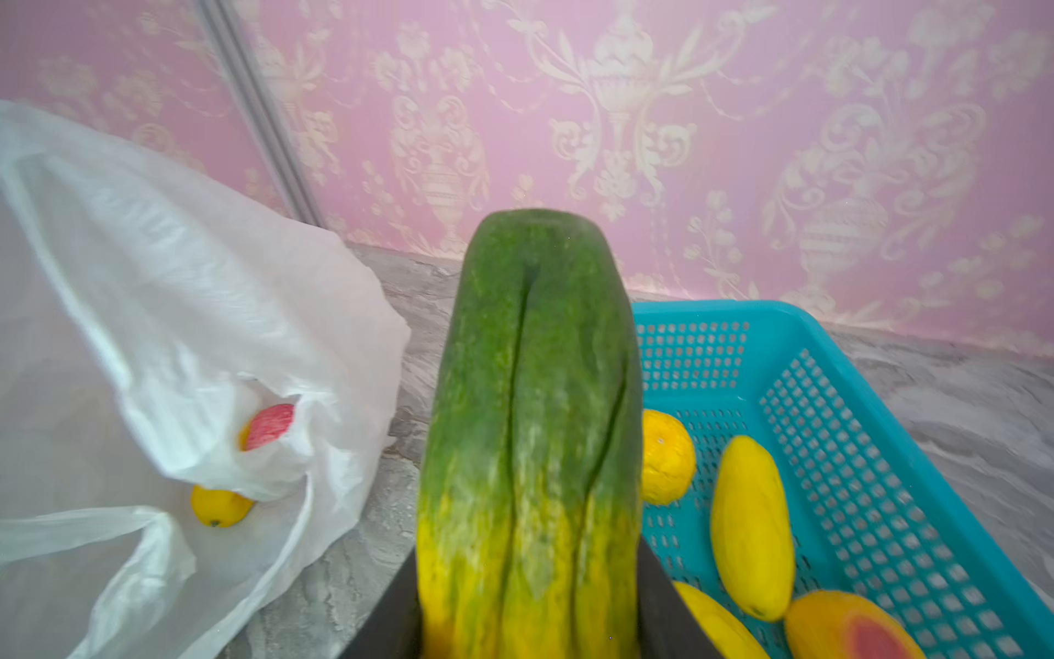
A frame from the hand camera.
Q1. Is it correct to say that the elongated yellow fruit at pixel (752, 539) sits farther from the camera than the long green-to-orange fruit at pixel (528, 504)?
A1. yes

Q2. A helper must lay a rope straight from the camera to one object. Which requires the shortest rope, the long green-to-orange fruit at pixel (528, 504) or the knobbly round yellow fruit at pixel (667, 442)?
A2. the long green-to-orange fruit

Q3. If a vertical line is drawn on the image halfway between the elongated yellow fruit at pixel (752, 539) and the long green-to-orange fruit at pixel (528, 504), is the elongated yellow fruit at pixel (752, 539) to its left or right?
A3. right

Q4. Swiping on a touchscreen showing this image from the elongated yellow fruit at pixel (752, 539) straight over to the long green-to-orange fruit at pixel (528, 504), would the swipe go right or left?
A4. left

